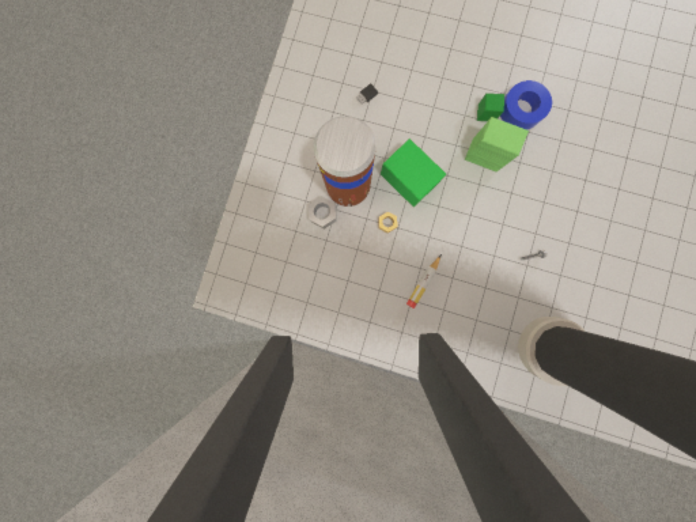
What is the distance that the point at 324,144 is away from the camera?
263 millimetres

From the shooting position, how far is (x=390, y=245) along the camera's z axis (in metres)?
0.377

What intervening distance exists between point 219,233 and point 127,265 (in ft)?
3.556

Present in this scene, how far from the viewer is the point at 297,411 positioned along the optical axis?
60.4cm

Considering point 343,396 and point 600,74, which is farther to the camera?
point 343,396

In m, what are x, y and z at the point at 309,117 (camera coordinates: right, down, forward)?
(-0.060, -0.222, 0.393)

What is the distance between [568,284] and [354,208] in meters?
0.328

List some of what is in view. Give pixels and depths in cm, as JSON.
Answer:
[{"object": "block", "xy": [412, 173], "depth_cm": 34.2}, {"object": "plug", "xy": [367, 94], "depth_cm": 38.4}, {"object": "can", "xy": [345, 159], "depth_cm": 26.2}, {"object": "bolt", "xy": [533, 256], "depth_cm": 36.0}, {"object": "nut", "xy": [388, 216], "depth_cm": 37.0}, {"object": "marker", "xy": [423, 283], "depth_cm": 35.9}]

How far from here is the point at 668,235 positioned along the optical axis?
0.363 metres

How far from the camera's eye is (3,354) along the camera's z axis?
3.694ft

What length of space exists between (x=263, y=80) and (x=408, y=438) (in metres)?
1.471

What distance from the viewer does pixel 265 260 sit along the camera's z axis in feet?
1.254

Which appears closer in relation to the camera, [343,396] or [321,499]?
[321,499]

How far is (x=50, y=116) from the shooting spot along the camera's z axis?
1186mm

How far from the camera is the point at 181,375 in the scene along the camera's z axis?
1.091m

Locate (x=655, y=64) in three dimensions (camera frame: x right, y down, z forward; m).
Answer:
(0.459, -0.293, 0.378)

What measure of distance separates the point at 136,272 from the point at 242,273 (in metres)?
1.078

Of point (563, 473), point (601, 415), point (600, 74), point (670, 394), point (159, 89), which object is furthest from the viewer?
point (159, 89)
